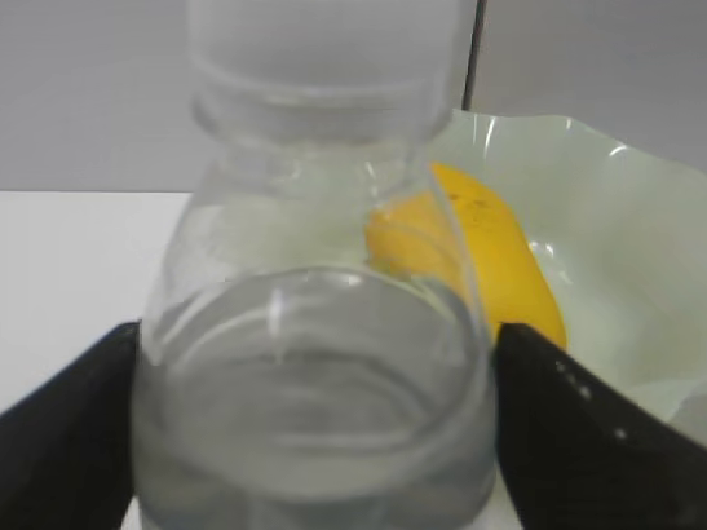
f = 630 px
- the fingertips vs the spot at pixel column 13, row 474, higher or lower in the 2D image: Higher.
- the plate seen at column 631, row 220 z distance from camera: 11.5 in.
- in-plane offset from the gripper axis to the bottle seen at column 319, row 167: Right: 0.1 in, down: 1.3 in.
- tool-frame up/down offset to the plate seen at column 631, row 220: Down: 1.5 in.
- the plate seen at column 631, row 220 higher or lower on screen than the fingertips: Higher.
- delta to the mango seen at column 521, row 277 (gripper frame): Right: 2.8 in, down: 1.2 in, forward: 4.0 in.
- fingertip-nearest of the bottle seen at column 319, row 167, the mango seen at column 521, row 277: The mango.
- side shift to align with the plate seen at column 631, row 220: Right: 5.6 in.
